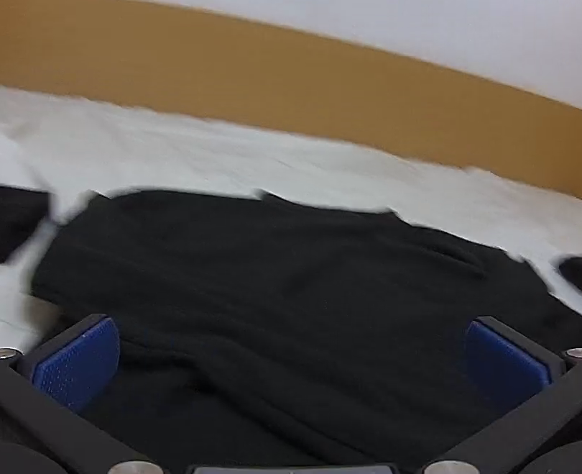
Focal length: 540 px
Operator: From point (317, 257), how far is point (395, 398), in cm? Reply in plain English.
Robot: Best guess: 19.6 cm.
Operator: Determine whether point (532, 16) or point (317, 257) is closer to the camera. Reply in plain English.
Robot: Point (317, 257) is nearer.
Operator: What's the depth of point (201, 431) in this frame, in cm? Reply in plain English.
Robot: I'd estimate 24.0 cm.
